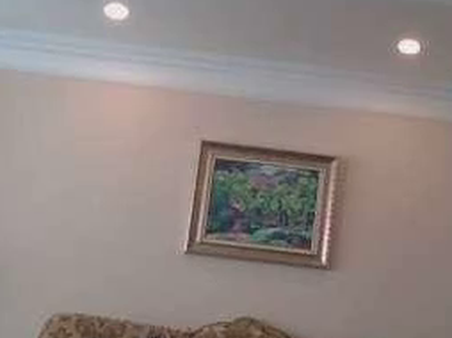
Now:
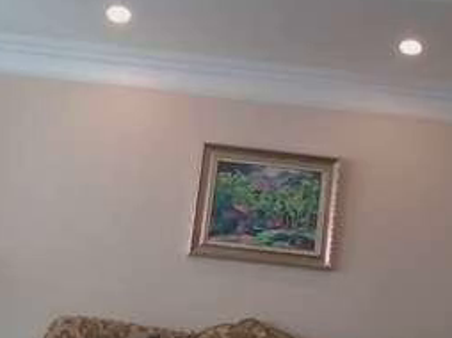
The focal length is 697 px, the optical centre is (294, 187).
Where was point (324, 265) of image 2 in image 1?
[321, 264]
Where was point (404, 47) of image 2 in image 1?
[403, 46]
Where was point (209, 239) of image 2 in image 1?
[205, 237]
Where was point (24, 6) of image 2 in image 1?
[21, 2]
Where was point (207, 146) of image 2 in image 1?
[204, 144]
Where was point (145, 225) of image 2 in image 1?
[141, 222]
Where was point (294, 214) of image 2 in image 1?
[291, 212]
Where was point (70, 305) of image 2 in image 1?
[65, 302]
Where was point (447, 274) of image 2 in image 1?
[444, 274]
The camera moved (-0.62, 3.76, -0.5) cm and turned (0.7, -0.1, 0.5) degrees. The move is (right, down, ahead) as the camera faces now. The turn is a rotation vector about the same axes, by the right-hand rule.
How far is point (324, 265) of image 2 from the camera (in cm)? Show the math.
Match in image 1: (321, 264)
Lens distortion: small
Corrected for the turn = (321, 264) rotated by (-0.7, 0.1, -0.5) degrees = (323, 272)
Parallax in y = 272 - 265 = 7 px, too small to triangulate
Depth by eye ~ 375.1 cm
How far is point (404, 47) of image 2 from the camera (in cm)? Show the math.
Match in image 1: (403, 46)
Lens distortion: small
Corrected for the turn = (403, 46) rotated by (-0.7, 0.1, -0.5) degrees = (403, 54)
Parallax in y = 54 - 47 = 7 px, too small to triangulate
Depth by eye ~ 359.9 cm
